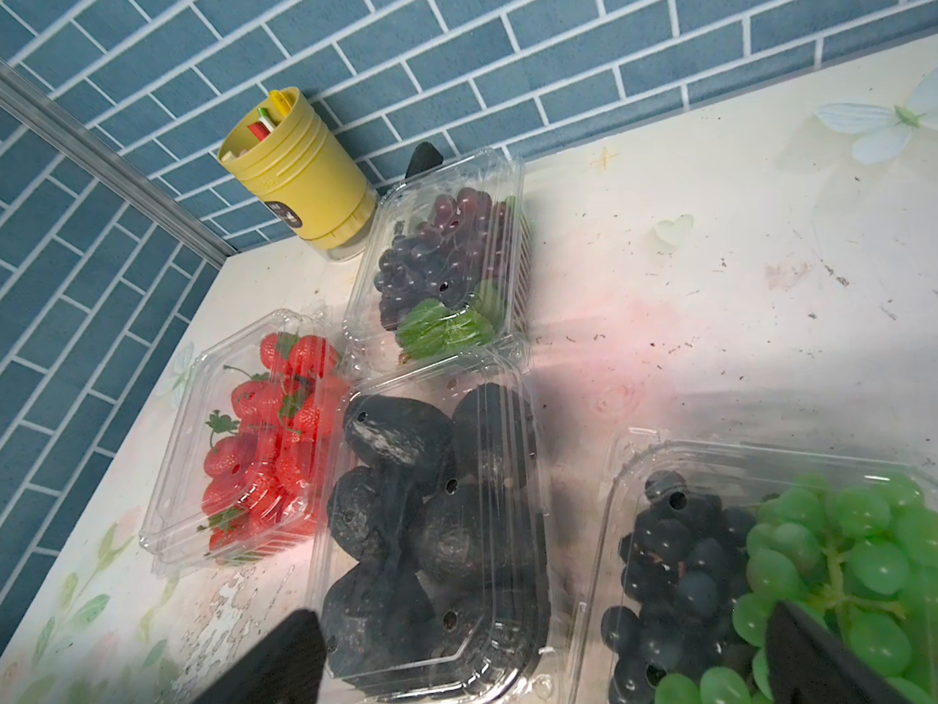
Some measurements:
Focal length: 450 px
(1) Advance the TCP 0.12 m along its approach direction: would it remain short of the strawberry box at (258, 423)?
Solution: yep
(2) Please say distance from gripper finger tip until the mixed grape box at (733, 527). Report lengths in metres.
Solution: 0.148 m
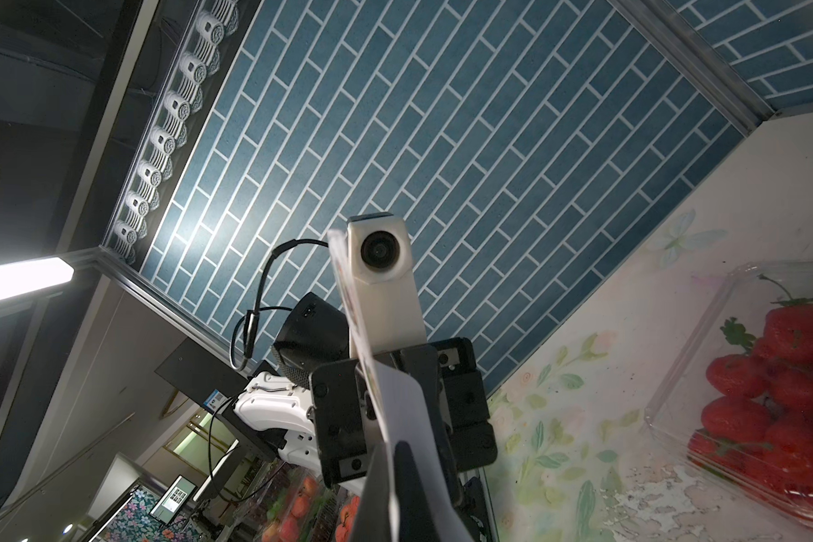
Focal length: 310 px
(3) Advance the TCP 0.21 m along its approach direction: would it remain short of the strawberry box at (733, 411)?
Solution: nope
